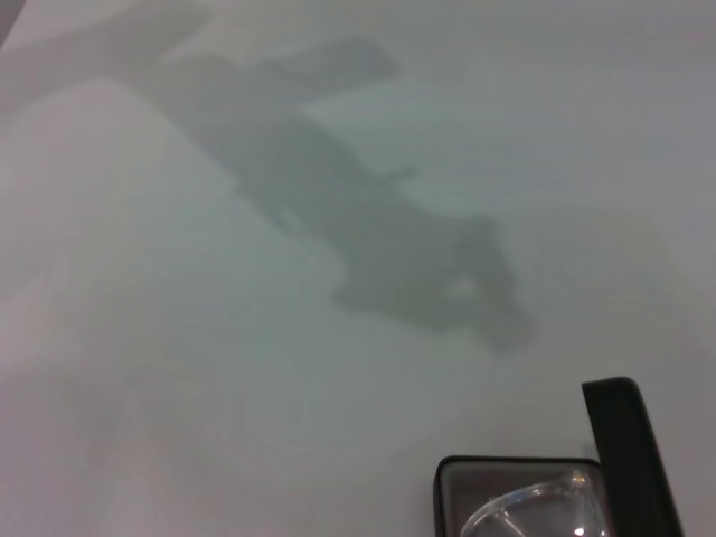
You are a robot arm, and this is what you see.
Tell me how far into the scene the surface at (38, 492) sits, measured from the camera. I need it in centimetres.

26.0 cm

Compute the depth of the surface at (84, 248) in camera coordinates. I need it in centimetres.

33.4 cm

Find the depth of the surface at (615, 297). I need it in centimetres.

33.8 cm

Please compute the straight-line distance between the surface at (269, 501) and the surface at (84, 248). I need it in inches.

6.2 in

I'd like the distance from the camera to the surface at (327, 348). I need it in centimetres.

30.8 cm

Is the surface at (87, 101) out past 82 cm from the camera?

No

